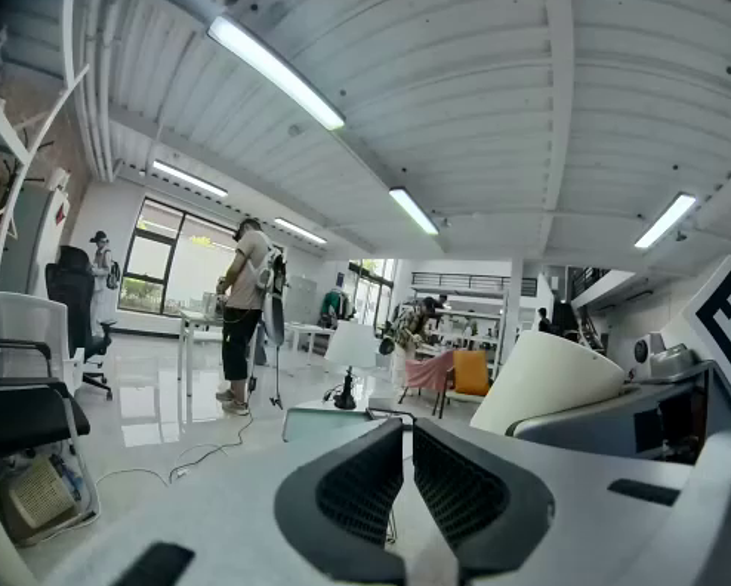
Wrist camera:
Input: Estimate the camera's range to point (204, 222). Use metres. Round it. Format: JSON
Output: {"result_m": 4.4}
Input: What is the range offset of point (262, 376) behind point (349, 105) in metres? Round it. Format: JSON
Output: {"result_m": 1.2}
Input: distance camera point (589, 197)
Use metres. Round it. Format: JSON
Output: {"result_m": 1.8}
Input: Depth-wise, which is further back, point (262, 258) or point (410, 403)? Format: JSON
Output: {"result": "point (410, 403)"}
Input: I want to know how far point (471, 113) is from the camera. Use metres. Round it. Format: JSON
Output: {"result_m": 1.5}
